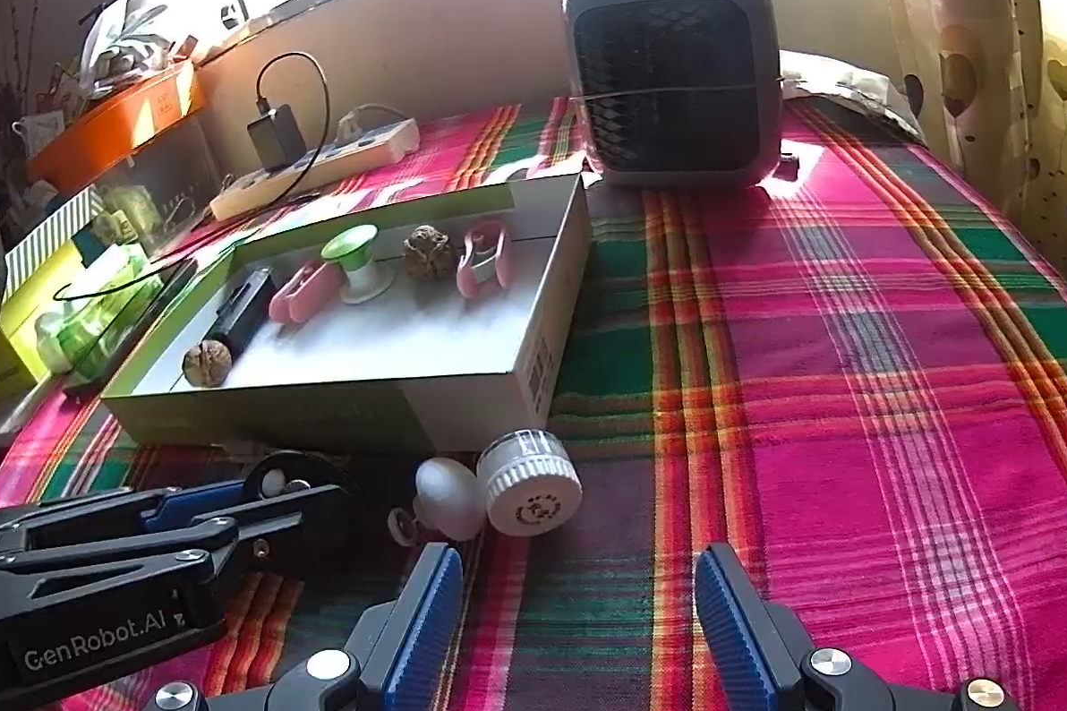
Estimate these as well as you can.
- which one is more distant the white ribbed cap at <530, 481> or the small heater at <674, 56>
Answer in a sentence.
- Comparing the small heater at <674, 56> and the white ribbed cap at <530, 481>, the more distant object is the small heater.
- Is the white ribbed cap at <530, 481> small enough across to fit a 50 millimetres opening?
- yes
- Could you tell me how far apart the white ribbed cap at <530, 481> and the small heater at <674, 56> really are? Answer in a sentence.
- The straight-line distance between the white ribbed cap at <530, 481> and the small heater at <674, 56> is 9 inches.
